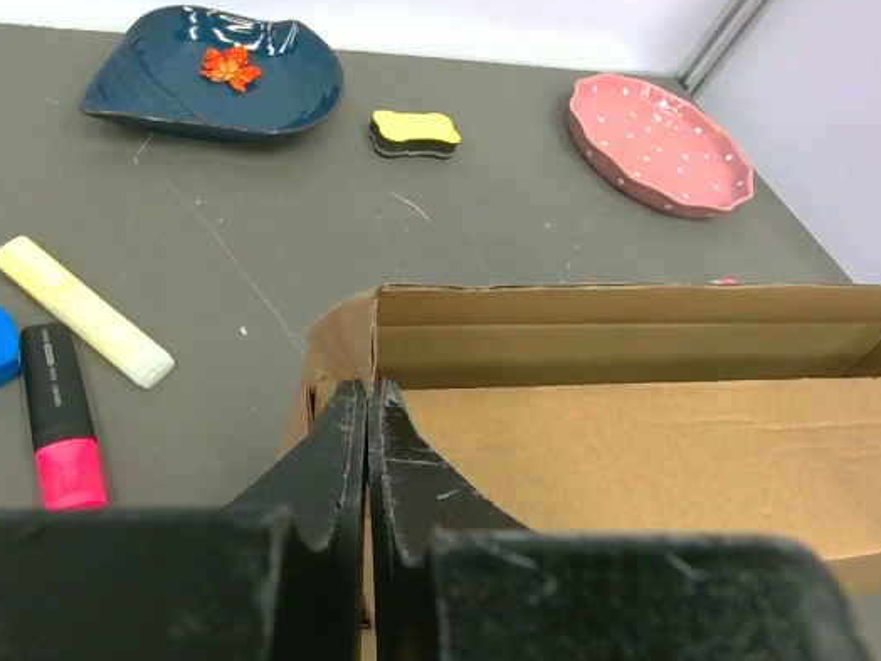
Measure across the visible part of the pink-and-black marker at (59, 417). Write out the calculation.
Real span ~ 2.7 cm
Edges: (31, 422), (90, 412)
Apparent span = sqrt((90 - 31)**2 + (422 - 412)**2) = 60 px
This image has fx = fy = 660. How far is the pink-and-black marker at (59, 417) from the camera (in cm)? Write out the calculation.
Distance = focal length * real span / apparent span = 660 * 2.7 / 60 = 29.7 cm
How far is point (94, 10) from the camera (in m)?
0.528
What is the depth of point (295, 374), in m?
0.383
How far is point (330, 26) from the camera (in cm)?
61.4
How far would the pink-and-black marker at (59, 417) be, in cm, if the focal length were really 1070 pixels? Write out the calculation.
Distance = focal length * real span / apparent span = 1070 * 2.7 / 60 = 48.1 cm
